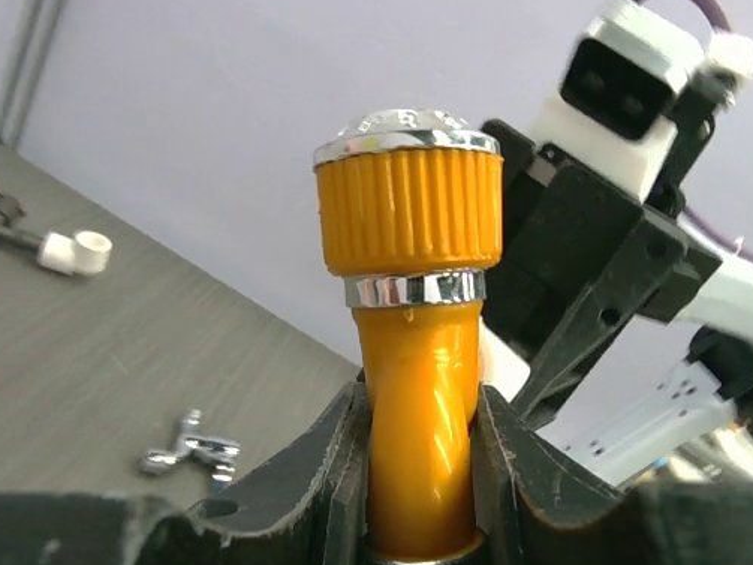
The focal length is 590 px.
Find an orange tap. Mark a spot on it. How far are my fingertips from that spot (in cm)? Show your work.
Where the fingertips would meet: pixel (422, 394), depth ~ 14.9 cm
Orange tap: pixel (409, 180), depth ~ 10.8 cm
Ahead = object depth - fingertip depth = 10.8 - 14.9 = -4.1 cm
Right of the fingertips ~ -0.1 cm
Down from the fingertips ~ -4.4 cm
Straight-line distance = sqrt(ahead**2 + right**2 + down**2) = sqrt((-4.1)**2 + (-0.1)**2 + (-4.4)**2) = 6.0 cm
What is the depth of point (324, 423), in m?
0.114
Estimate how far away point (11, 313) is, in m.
0.554
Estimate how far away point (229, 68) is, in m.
0.726
